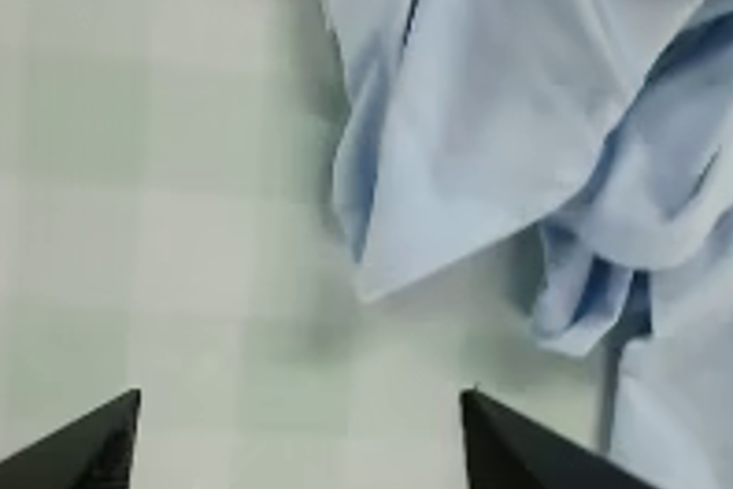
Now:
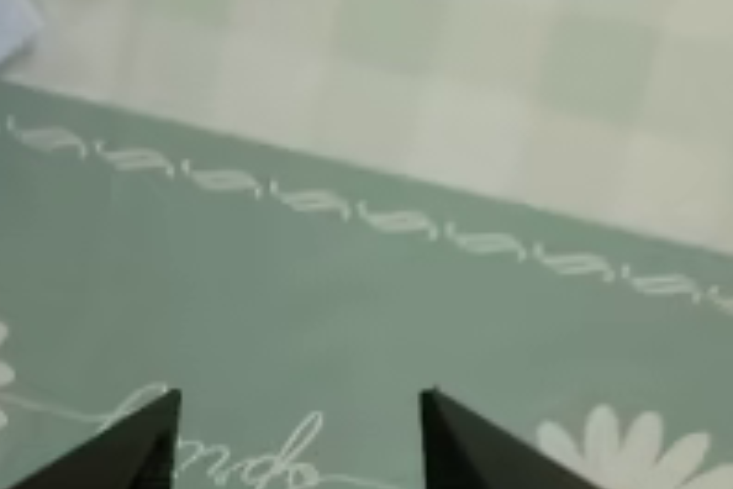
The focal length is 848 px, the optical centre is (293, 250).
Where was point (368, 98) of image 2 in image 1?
hidden
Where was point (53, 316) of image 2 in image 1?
out of view
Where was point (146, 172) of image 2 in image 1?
out of view
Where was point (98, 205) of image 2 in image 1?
out of view
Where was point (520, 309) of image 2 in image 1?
out of view
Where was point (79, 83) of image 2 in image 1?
out of view
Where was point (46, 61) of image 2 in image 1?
out of view
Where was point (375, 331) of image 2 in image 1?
out of view
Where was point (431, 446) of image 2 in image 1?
on the gripper
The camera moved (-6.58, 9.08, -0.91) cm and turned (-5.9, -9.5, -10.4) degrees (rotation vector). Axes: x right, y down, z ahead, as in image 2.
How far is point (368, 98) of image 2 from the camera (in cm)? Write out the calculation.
Same point in image 1: hidden, so can't triangulate
Depth ~ 32.7 cm
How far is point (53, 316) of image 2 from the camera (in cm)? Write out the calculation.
Same point in image 1: out of view, so can't triangulate
Depth ~ 35.0 cm
